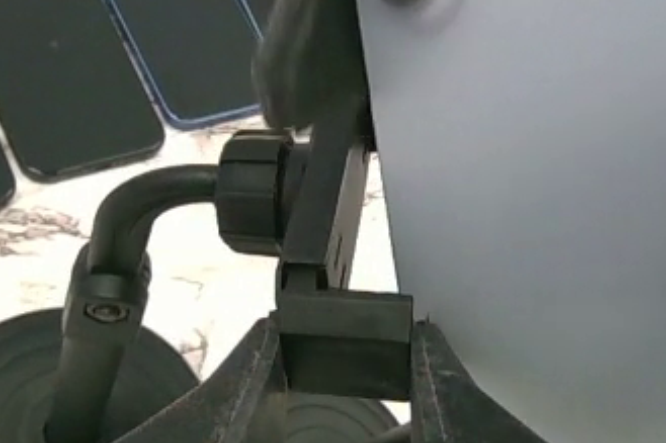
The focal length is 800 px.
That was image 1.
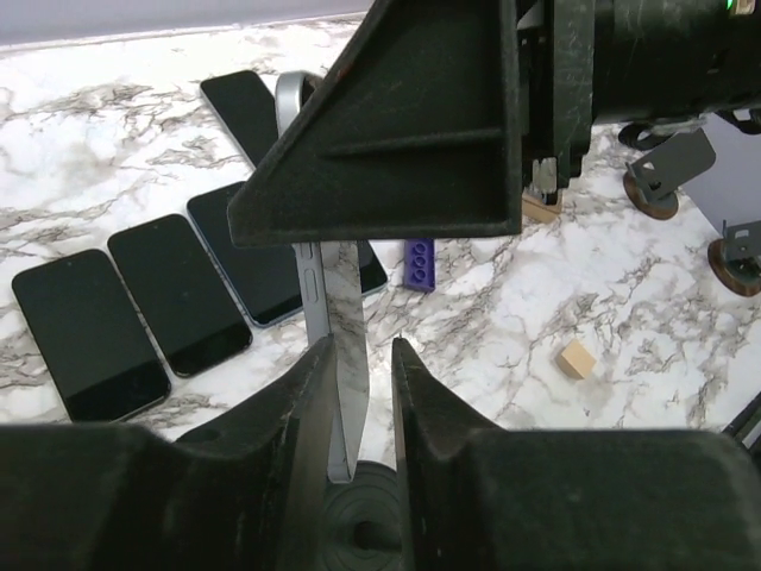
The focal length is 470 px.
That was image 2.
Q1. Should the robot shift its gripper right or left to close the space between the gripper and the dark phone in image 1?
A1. left

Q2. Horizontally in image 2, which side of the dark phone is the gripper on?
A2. right

